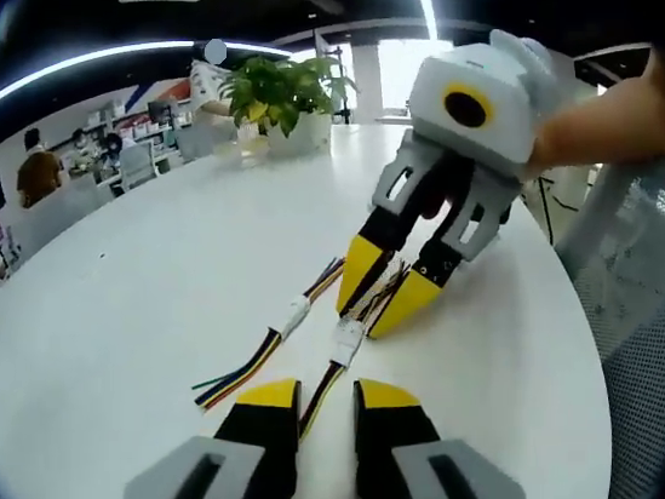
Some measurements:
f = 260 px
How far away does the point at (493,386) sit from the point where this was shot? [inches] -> approx. 4.2 inches
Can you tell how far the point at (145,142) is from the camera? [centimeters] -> approx. 206.3 centimeters
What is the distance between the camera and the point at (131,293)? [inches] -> approx. 8.0 inches
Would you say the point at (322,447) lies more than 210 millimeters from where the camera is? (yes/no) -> no
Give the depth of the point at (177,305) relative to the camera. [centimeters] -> approx. 18.6 centimeters
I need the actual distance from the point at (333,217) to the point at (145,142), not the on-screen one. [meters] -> approx. 2.920 meters
